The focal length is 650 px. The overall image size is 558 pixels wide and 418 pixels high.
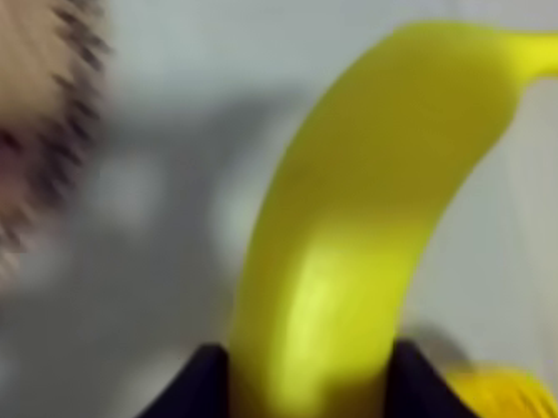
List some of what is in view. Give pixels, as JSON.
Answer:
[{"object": "yellow banana", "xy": [378, 233]}]

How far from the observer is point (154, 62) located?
0.337 meters

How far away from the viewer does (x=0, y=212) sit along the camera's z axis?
0.291 meters

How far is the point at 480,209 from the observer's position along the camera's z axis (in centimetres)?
41.8

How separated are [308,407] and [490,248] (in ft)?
1.102

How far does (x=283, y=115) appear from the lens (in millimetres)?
366

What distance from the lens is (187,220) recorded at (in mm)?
339

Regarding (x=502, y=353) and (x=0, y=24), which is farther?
(x=502, y=353)

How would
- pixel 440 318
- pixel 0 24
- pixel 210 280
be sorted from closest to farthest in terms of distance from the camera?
pixel 0 24 < pixel 210 280 < pixel 440 318

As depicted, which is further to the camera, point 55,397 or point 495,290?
point 495,290

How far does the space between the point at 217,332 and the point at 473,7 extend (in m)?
0.275

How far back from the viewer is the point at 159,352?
32.9 cm

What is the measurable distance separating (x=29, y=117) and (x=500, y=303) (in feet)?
1.047

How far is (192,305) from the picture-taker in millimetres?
337

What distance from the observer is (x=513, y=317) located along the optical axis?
42.7cm

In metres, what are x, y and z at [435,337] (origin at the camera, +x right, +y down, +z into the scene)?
(0.099, 0.081, 0.398)

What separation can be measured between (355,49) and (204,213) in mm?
139

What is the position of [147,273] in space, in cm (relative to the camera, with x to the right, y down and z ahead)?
(-6.8, 3.3, 32.9)
